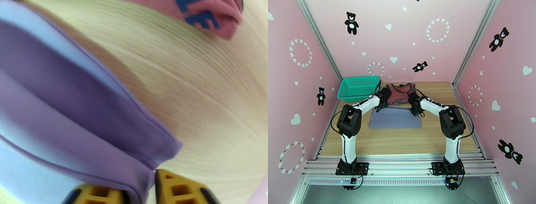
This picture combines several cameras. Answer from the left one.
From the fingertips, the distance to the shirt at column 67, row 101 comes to 0.075 m.
